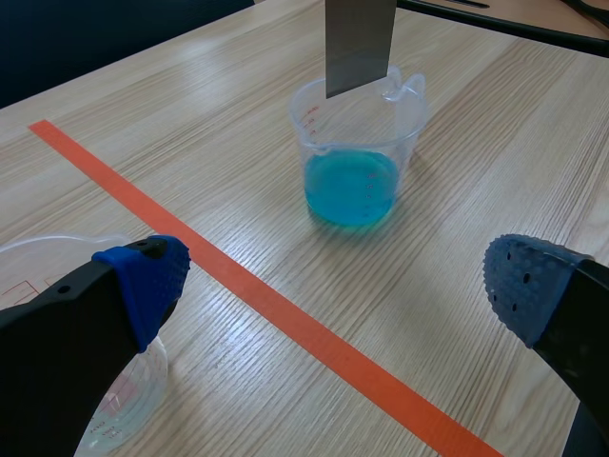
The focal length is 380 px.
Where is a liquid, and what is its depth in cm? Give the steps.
Pixel: (349, 185)
Edges: (304, 187), (396, 187)
Apparent size = 396 - 304 = 92 px
True size ≈ 6.7 cm
Distance = focal length · true size / apparent size = 380 · 6.7 / 92 = 27.7 cm
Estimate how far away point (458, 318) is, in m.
0.24
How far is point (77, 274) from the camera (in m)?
0.08
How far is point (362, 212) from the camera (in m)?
0.28
